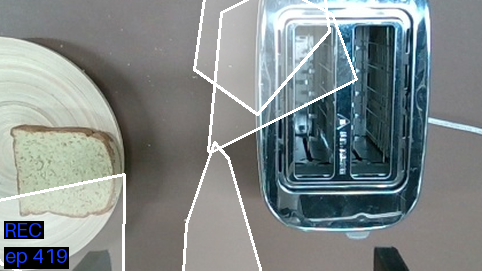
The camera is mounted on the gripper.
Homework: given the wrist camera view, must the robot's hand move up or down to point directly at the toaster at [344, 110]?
up
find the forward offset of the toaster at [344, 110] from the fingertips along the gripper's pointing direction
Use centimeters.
23.8
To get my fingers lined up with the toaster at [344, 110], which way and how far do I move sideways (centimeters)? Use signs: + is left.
-7.8
